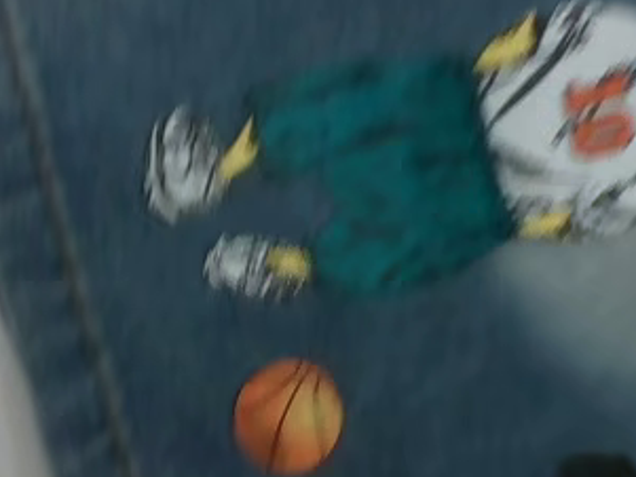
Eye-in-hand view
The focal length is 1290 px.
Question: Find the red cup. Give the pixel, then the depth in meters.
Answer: not in view

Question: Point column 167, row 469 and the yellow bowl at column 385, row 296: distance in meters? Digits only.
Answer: not found

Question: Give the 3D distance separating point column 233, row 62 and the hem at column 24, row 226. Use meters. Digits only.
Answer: 0.063

